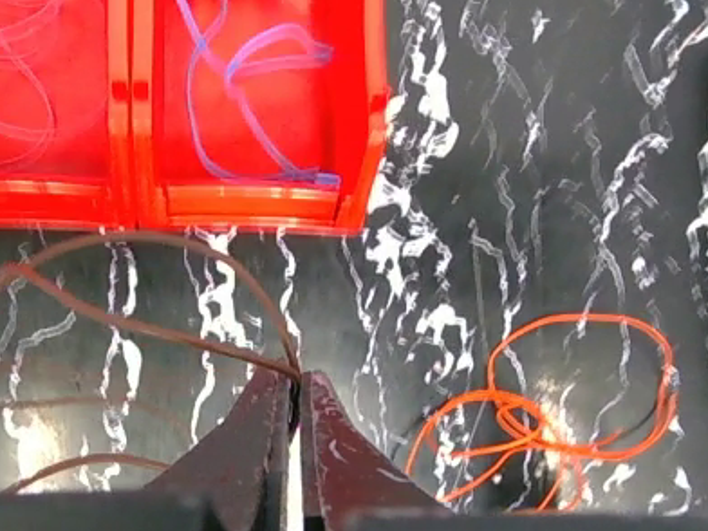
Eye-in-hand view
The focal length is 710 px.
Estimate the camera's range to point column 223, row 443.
9.6 cm
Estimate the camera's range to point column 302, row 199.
37.2 cm
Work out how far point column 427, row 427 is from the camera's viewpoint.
41.9 cm
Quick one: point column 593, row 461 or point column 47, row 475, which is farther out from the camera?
point column 593, row 461
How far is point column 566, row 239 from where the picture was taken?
44.8 cm
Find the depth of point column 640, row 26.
47.0 cm
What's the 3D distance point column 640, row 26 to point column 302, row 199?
26.2 cm
